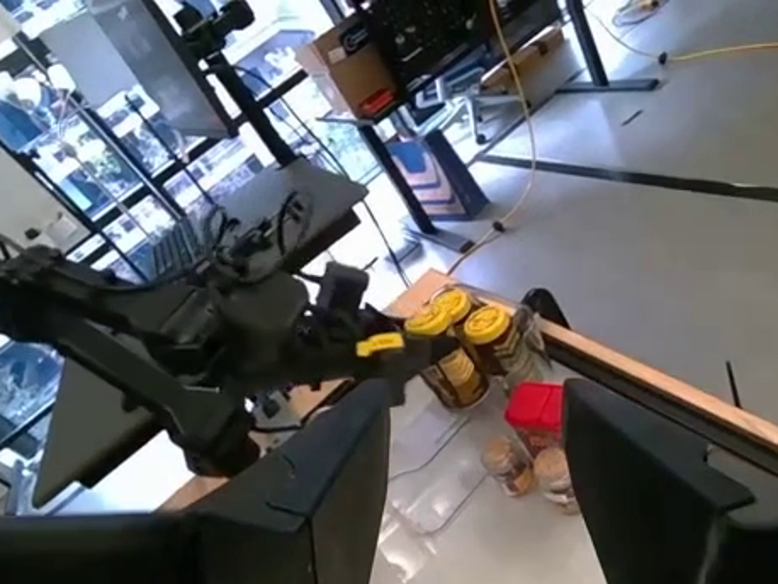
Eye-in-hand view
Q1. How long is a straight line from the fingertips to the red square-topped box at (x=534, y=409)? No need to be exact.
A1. approximately 414 millimetres

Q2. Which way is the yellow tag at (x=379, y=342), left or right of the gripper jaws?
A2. left

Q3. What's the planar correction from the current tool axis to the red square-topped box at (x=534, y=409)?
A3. right by 84 millimetres / down by 211 millimetres

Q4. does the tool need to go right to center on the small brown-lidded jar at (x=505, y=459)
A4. yep

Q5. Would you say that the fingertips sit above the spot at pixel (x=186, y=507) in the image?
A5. yep

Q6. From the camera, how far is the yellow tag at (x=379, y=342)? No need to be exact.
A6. approximately 472 millimetres

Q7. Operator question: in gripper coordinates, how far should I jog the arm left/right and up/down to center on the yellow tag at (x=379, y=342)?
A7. left by 55 millimetres / down by 138 millimetres

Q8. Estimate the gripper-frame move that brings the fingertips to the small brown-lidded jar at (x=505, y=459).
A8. right by 59 millimetres / down by 263 millimetres / forward by 343 millimetres

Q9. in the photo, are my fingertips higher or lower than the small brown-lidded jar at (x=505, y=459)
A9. higher

